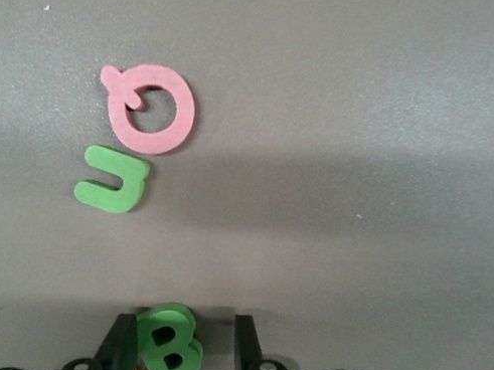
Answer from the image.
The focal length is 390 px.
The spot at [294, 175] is 0 centimeters above the table.
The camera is 16 centimeters above the table.
